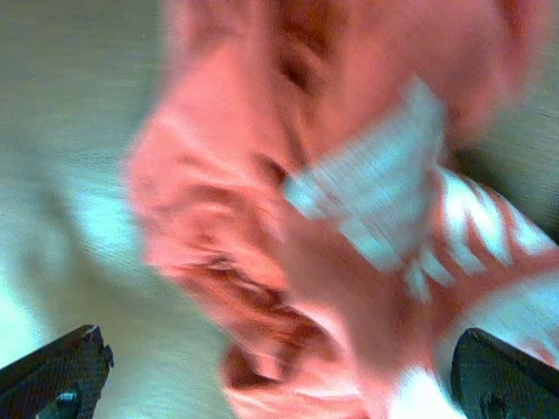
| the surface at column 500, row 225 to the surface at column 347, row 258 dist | 2.5 inches |
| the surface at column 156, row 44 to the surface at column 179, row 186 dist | 3.2 inches |
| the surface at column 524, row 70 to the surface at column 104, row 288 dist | 10.6 inches |
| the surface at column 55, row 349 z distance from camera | 3.0 inches |
